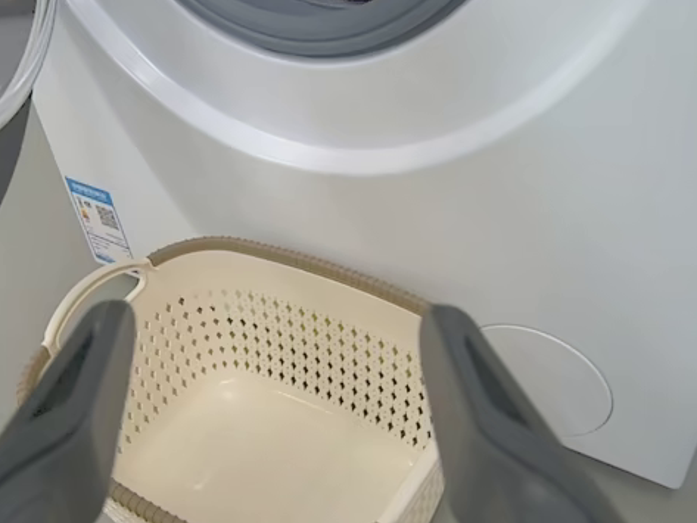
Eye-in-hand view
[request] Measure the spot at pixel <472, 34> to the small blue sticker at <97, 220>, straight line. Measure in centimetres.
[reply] 43.8 centimetres
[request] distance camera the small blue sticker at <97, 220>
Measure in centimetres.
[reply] 69.3 centimetres
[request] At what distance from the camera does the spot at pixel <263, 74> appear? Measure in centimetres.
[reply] 48.8 centimetres
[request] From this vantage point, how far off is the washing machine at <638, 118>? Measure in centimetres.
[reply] 36.5 centimetres
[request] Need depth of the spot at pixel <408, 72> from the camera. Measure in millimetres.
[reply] 432 millimetres
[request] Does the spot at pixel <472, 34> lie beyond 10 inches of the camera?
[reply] yes
